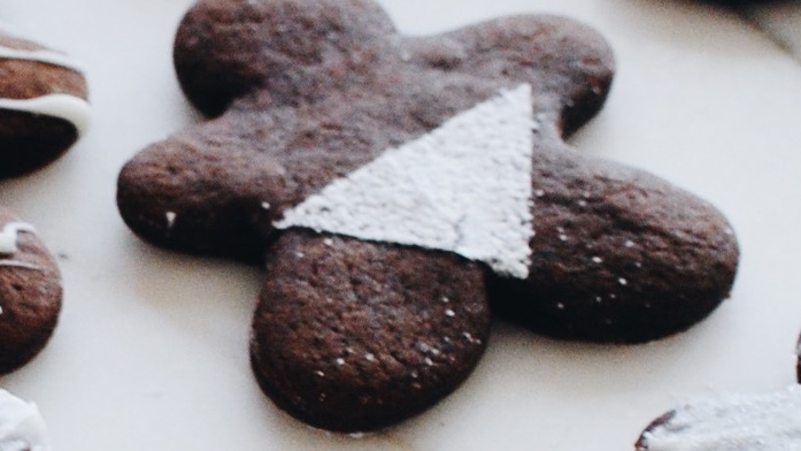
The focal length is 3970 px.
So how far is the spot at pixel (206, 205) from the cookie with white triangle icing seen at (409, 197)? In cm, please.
They're about 2.7 centimetres apart.

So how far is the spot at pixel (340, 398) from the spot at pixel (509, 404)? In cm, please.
They're about 2.4 centimetres apart.

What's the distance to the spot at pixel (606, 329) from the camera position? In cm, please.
The depth is 51.4 centimetres.

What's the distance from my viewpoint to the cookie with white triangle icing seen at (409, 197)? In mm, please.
Approximately 518 millimetres.

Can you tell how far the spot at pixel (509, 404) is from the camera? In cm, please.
The depth is 51.3 centimetres.

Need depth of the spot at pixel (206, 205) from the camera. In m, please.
0.523 metres.

